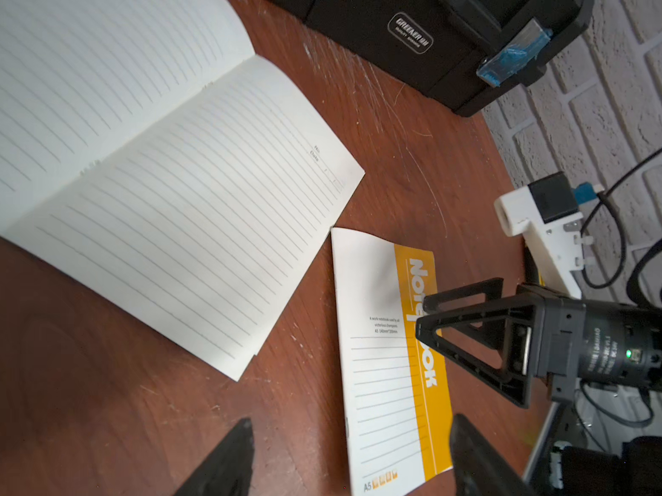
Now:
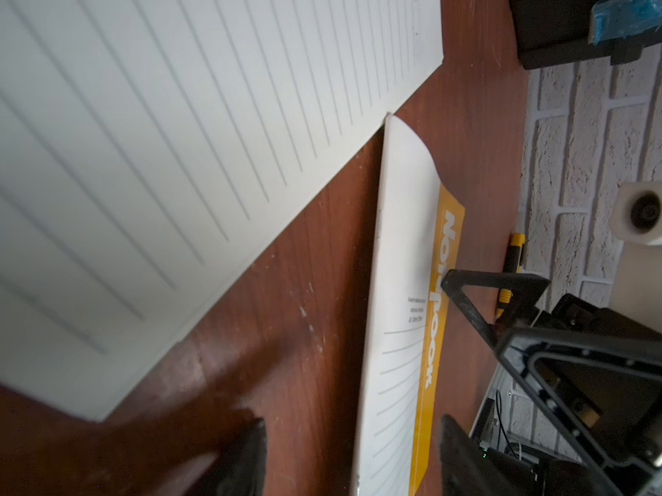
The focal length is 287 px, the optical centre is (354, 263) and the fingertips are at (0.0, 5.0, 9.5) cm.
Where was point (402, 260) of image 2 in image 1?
[358, 297]
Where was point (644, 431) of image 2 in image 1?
[518, 356]
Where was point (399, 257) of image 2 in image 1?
[355, 296]
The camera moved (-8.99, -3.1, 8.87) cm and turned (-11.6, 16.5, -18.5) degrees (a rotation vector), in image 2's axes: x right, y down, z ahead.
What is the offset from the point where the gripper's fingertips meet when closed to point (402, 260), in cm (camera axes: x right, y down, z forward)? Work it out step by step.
Same point in image 1: (358, 297)
Lens distortion: small
Corrected for the turn = (358, 297) rotated by (11.6, -16.5, 18.5) degrees = (273, 225)
Shift in x = 273 − 402 = -129 px
Pixels from centre = 273 − 354 = -81 px
Depth = (focal length × move right − pixels from centre × move ahead) ÷ shift = (287 × (-8.99) − (-81) × 8.87) ÷ (-129) = (-2580.13 − (-718.47)) ÷ (-129) = -1861.66 ÷ (-129) = 14.4 cm
Right of the camera = (x − centre x) × depth ÷ focal length = (402 − 354) × 14.4 ÷ 287 = 2.4 cm
Down from the camera = (y − centre y) × depth ÷ focal length = (260 − 263) × 14.4 ÷ 287 = -0.2 cm
From the fingertips = (right, down, depth) − fingertips = (2.4, -0.2, 14.4) − (0.0, 5.0, 9.5) = (2.4, -5.2, 4.9) cm
Between the fingers? no
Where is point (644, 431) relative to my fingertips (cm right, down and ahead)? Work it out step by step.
Same point in image 1: (518, 356)
Lens distortion: small
Corrected for the turn = (518, 356) rotated by (11.6, -16.5, 18.5) degrees = (394, 318)
Shift in x = 394 − 644 = -250 px
Pixels from centre = 394 − 354 = 40 px
Depth = (focal length × move right − pixels from centre × move ahead) ÷ shift = (287 × (-8.99) − 40 × 8.87) ÷ (-250) = (-2580.13 − 354.8) ÷ (-250) = -2934.93 ÷ (-250) = 11.7 cm
Right of the camera ≈ 11.9 cm
Down from the camera ≈ 6.4 cm
From the fingertips = (right, down, depth) − fingertips = (11.9, 6.4, 11.7) − (0.0, 5.0, 9.5) = (11.9, 1.4, 2.2) cm
Between the fingers? no
